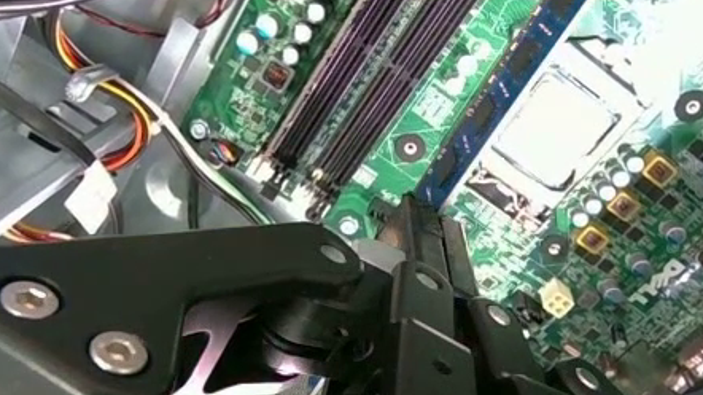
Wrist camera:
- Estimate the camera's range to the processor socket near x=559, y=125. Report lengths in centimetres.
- 23.6 centimetres.
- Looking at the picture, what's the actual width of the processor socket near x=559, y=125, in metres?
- 0.039 metres.
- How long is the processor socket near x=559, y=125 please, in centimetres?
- 6.5 centimetres.
